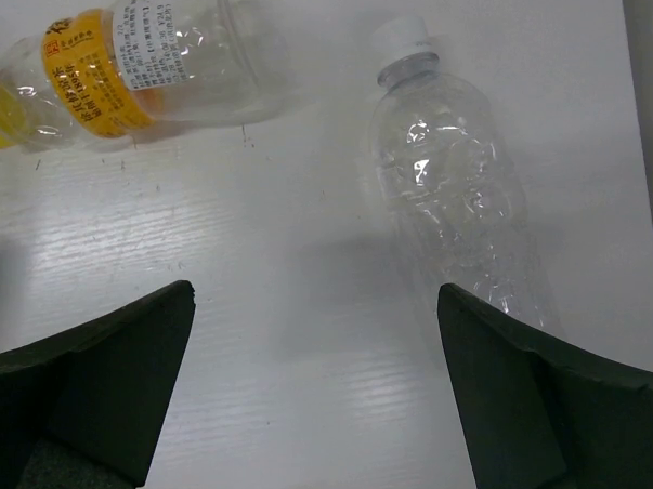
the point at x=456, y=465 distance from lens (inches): 10.1
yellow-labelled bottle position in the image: x=126, y=68
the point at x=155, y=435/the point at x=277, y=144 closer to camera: point at x=155, y=435
